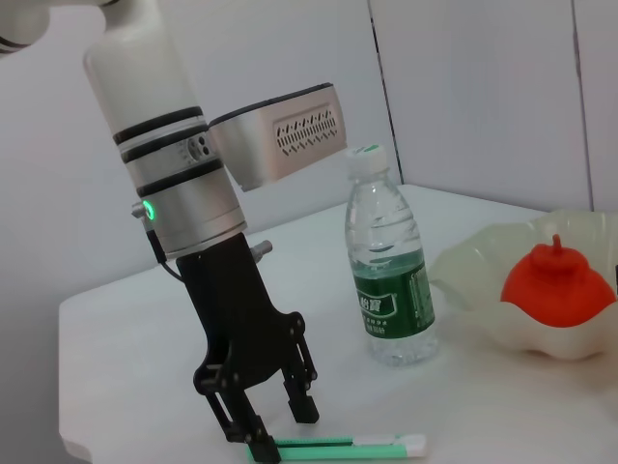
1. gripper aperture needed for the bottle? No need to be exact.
6 centimetres
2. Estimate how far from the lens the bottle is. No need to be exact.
45 centimetres
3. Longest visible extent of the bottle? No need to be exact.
18 centimetres
